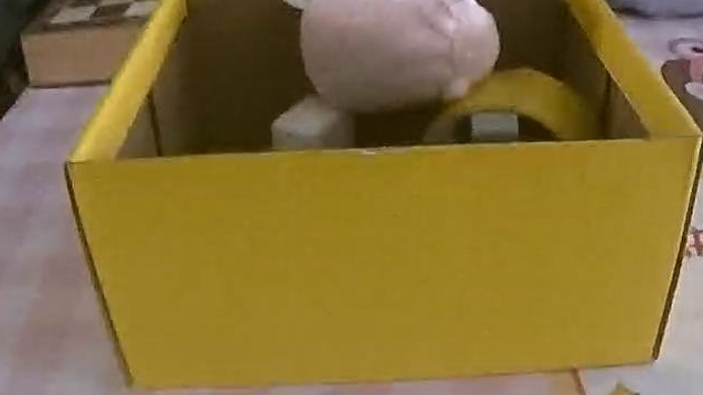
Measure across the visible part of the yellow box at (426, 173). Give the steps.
Actual span: about 23.7 cm
Edge pixels: (69, 184), (699, 166)
Span in pixels = sqrt((699 - 69)^2 + (184 - 166)^2) = 630 px
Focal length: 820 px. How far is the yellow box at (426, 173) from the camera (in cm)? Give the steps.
Distance = focal length * actual span / span in pixels = 820 * 23.7 / 630 = 30.8 cm
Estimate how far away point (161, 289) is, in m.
0.311
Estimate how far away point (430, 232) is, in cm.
30.9
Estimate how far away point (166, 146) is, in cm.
40.7
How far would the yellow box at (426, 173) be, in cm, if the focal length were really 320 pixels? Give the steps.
Distance = focal length * actual span / span in pixels = 320 * 23.7 / 630 = 12.0 cm
